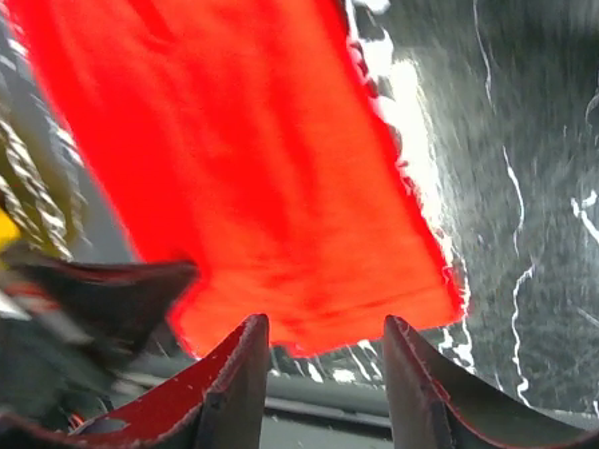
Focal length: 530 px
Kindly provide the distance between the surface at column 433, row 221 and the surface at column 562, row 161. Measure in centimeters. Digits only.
6.9
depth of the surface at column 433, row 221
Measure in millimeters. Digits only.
272
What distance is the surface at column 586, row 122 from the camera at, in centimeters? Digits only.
21.7
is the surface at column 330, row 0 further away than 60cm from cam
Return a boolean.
False
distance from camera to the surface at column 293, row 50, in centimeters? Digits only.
26.8
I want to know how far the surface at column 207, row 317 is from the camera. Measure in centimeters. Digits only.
38.6
